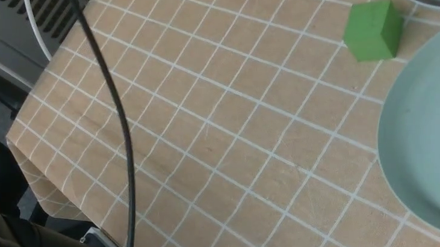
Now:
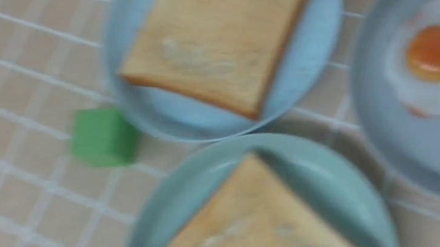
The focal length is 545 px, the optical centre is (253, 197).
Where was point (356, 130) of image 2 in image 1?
out of view
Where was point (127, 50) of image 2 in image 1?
out of view
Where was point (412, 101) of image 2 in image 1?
out of view
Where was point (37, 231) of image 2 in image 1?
[305, 113]
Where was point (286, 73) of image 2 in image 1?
out of view
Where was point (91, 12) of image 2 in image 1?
out of view
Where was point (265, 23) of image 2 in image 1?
out of view
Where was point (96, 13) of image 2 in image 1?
out of view
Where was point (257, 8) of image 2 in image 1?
out of view
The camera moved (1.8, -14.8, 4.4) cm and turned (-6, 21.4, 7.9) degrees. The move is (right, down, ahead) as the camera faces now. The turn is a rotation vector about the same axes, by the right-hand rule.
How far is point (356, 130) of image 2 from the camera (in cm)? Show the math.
Same point in image 1: out of view, so can't triangulate
Depth: about 37.7 cm
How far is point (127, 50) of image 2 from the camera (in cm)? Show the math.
Same point in image 1: out of view, so can't triangulate
Depth: about 43.5 cm
